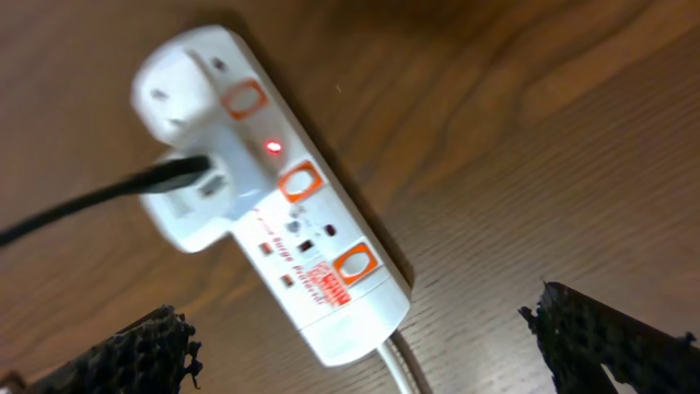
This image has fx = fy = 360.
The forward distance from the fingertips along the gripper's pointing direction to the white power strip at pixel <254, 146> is 4 in.
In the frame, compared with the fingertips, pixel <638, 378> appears lower.
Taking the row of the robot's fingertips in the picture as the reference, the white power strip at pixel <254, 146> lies above it.
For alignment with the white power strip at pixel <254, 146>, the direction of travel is left.
